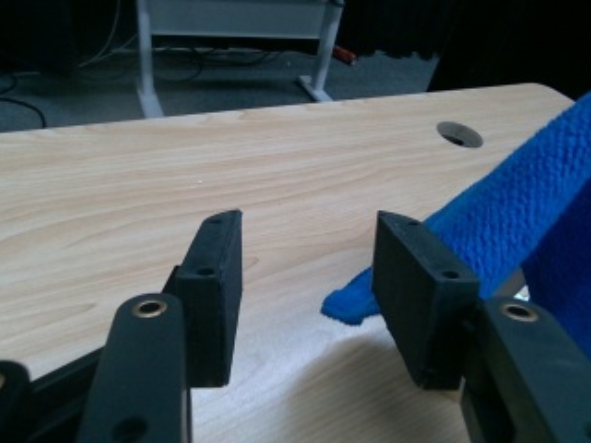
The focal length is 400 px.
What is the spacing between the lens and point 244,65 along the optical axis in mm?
1897

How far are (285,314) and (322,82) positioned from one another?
1671 millimetres

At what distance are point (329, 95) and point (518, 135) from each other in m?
1.50

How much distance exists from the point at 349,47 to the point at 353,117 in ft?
6.66

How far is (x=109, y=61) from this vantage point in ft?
5.50

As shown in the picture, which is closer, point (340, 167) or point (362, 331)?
point (362, 331)

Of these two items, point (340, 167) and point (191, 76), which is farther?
point (191, 76)

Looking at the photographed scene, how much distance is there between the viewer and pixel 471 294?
2.94 inches

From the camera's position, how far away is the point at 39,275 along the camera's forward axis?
0.710ft

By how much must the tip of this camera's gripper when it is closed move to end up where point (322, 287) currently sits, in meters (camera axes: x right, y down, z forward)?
(0.014, 0.033, 0.139)

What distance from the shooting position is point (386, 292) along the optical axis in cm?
9.9

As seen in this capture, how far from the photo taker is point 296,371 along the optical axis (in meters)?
0.21

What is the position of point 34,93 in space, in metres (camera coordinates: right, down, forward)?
(-0.966, -0.475, 1.414)

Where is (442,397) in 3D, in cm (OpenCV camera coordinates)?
(7.7, 9.4, 21.7)

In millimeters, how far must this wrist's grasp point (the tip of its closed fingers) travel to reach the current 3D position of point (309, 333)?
126

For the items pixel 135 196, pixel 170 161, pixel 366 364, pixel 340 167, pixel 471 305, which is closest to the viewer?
pixel 471 305

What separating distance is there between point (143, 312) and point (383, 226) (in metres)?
0.06

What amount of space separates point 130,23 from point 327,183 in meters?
1.70

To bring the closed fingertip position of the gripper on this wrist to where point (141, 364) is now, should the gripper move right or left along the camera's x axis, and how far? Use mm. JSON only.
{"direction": "left", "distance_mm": 24}

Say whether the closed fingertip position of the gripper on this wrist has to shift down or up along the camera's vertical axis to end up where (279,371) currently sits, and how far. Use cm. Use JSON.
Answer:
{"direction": "down", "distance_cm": 7.1}

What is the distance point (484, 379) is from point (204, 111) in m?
1.59

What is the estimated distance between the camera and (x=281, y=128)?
0.37 m

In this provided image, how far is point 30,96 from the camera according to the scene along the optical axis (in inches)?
54.81

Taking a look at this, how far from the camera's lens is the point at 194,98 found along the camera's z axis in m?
1.60

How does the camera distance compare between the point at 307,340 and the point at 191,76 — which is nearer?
the point at 307,340

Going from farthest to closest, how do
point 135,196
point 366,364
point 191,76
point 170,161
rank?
point 191,76
point 170,161
point 135,196
point 366,364

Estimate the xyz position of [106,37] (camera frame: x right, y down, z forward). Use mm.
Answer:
(-793, -770, 1623)
